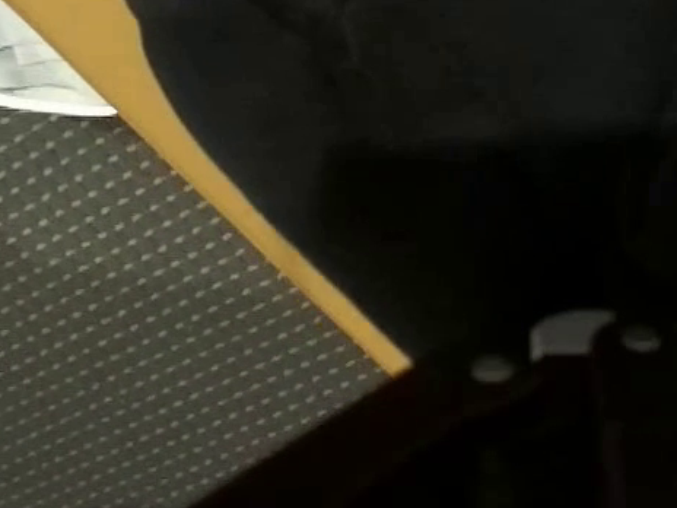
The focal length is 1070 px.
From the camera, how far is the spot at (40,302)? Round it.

roughly 55 in

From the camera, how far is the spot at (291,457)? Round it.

roughly 4 in

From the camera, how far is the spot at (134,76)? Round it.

roughly 18 in

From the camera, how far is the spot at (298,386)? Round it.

roughly 55 in

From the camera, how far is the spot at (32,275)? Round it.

roughly 54 in

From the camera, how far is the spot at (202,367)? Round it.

roughly 55 in

